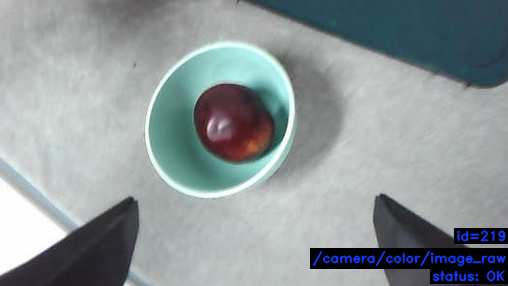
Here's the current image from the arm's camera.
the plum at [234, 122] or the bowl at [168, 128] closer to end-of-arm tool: the plum
